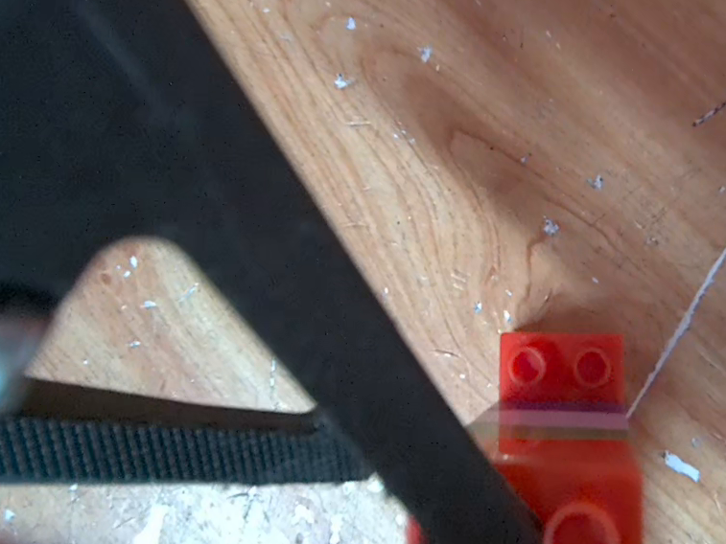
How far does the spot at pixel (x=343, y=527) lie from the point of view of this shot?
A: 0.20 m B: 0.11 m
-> A: 0.20 m
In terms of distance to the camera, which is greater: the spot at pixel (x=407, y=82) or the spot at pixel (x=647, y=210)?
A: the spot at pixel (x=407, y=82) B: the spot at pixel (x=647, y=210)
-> A: the spot at pixel (x=407, y=82)
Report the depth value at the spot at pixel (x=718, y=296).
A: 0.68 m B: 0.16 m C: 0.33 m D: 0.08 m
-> B: 0.16 m
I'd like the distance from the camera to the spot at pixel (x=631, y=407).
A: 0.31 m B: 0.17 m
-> B: 0.17 m
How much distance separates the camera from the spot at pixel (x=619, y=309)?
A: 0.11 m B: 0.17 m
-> B: 0.17 m
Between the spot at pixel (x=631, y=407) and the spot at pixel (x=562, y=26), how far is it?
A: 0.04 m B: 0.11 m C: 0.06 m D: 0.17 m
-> B: 0.11 m
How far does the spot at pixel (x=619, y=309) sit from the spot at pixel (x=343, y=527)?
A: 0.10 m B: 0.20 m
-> A: 0.10 m
